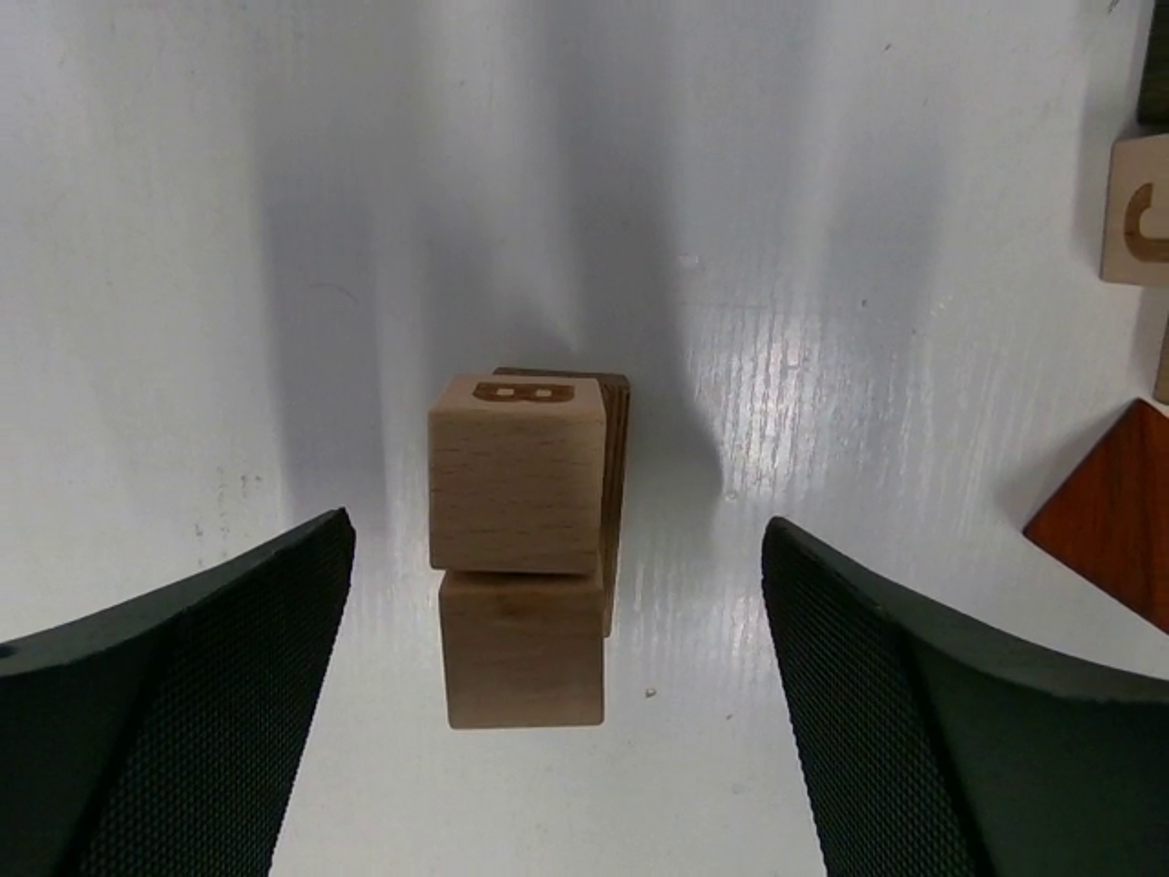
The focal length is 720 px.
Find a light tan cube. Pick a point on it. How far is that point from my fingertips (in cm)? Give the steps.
Where the fingertips would meet: pixel (553, 528), depth ≈ 14.9 cm
Light tan cube: pixel (1138, 190), depth ≈ 14.5 cm
Ahead = object depth - fingertip depth = 14.5 - 14.9 = -0.4 cm
Right of the fingertips ≈ 12.0 cm
Down from the fingertips ≈ -6.9 cm
Straight-line distance = sqrt(ahead^2 + right^2 + down^2) = sqrt((-0.4)^2 + 12.0^2 + (-6.9)^2) = 13.8 cm
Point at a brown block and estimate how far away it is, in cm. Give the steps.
Position in the image: (517, 443)
Opposite edges: (430, 475), (601, 475)
Apparent size = 601 - 430 = 171 px
Real size ≈ 2.9 cm
Depth = focal length * real size / apparent size = 720 * 2.9 / 171 = 12.2 cm
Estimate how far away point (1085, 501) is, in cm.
16.6
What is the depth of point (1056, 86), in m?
0.146
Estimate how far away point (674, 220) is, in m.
0.152
